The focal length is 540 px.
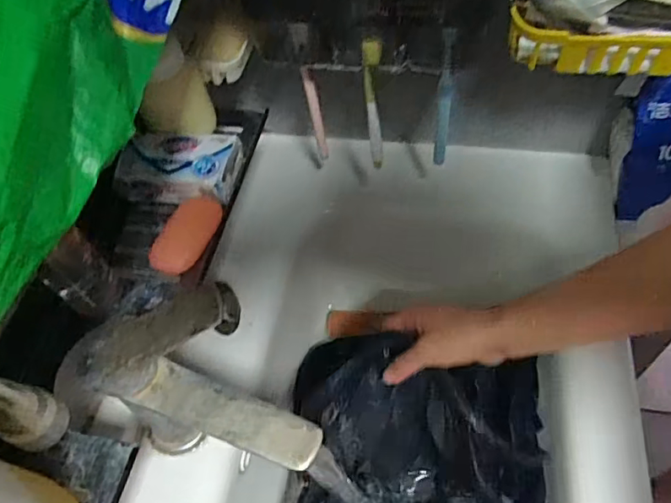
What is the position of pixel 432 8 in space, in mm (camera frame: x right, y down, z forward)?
(79, -197, 434)

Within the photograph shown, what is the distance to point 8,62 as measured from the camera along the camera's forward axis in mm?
200

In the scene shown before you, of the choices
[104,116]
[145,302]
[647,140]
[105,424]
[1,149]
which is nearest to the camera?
[1,149]

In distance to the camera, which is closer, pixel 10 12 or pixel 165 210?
pixel 10 12

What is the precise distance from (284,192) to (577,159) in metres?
0.370

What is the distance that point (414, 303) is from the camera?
2.294 ft

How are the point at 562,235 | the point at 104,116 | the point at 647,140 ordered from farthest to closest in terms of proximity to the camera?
the point at 562,235 > the point at 647,140 > the point at 104,116

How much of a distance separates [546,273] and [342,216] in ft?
0.882

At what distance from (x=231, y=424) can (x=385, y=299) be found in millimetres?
347

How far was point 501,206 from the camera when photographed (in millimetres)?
679

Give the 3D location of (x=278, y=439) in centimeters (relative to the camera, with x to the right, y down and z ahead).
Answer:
(-4.0, 13.2, 38.3)

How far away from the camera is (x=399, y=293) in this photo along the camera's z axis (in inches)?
27.56

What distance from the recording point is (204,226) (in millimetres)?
473

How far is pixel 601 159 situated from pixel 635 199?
0.086m

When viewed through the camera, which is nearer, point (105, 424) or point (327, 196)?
point (105, 424)

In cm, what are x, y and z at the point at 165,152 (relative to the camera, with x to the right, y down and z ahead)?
(-14.8, -8.7, 48.0)

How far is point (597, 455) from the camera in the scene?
1.785 ft

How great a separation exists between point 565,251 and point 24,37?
62.0cm

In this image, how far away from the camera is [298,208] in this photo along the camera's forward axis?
67.4 centimetres

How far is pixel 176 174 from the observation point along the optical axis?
46.9 cm

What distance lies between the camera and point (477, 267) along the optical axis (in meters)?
0.687

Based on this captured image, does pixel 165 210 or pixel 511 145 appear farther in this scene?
pixel 511 145

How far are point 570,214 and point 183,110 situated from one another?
1.547 feet
